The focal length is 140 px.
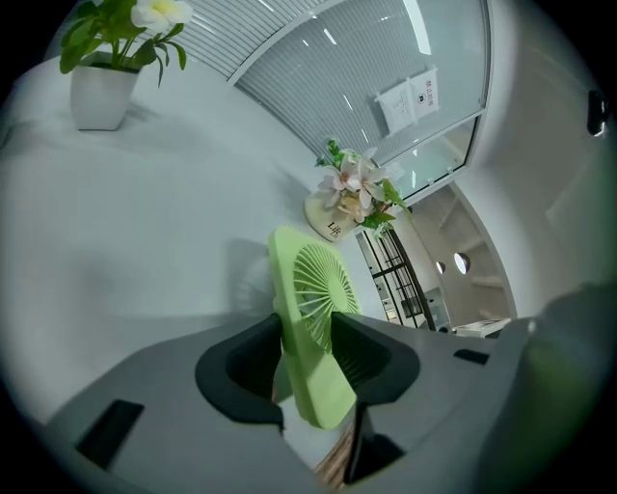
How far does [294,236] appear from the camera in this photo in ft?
0.390

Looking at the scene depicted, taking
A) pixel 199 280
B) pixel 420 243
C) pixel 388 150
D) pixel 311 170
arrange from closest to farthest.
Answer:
1. pixel 199 280
2. pixel 311 170
3. pixel 388 150
4. pixel 420 243

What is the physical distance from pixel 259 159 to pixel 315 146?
0.707 metres

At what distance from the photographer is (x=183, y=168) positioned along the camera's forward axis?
123 mm

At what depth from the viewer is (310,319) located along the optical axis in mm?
99

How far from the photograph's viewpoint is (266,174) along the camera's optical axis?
0.258 m

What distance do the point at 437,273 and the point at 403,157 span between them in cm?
579.8

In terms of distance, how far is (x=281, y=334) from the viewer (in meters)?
0.090

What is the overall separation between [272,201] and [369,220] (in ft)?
0.628

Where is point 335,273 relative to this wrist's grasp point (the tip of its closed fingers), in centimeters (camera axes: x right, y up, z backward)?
(1.8, 2.6, -2.7)

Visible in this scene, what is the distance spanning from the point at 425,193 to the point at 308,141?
70.40 inches

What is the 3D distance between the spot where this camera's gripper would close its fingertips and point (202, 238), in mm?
121

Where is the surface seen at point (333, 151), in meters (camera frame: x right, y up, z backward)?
(0.048, 0.180, -0.252)

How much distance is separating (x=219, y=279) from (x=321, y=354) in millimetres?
103

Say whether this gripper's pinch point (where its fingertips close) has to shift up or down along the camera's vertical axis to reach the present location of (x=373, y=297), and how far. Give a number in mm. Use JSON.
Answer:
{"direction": "down", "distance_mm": 112}

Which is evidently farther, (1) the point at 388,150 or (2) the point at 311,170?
(1) the point at 388,150

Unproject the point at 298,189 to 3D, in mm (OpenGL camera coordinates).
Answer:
(-23, 135, -342)

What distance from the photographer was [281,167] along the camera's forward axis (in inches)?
12.92

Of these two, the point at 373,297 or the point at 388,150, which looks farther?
the point at 388,150

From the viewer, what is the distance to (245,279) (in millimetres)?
136

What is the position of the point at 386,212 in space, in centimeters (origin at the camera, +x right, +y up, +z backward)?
(15.7, 6.5, -27.0)

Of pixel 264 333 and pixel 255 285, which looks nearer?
pixel 264 333

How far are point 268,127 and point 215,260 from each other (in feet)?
1.671

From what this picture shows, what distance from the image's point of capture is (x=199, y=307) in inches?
3.60

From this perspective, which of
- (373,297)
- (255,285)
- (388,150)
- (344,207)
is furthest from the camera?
(388,150)

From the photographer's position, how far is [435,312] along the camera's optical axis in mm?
4551

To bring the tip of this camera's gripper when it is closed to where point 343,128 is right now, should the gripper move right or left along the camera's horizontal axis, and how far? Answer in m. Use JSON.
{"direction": "right", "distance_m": 0.206}
